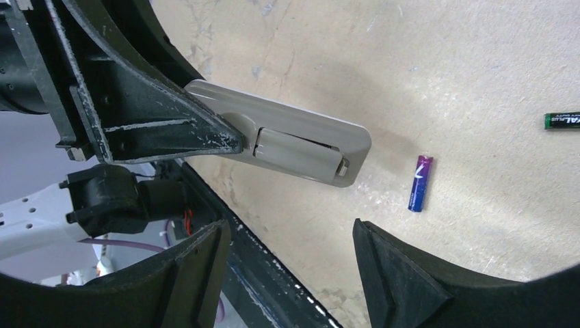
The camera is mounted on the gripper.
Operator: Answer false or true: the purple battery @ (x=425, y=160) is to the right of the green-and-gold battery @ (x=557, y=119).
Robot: false
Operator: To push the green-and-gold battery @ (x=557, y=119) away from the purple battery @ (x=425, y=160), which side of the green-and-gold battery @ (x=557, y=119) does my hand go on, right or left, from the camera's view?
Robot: left
